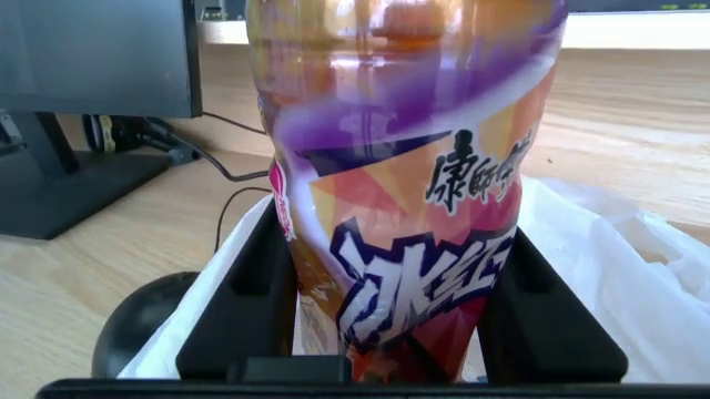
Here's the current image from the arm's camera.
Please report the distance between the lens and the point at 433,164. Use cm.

6.0 cm

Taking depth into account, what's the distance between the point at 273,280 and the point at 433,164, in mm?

47 mm

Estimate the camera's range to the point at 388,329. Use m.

0.079 m

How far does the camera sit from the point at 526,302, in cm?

7.7 cm

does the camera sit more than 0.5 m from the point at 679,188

no

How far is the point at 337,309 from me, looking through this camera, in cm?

8.0 cm

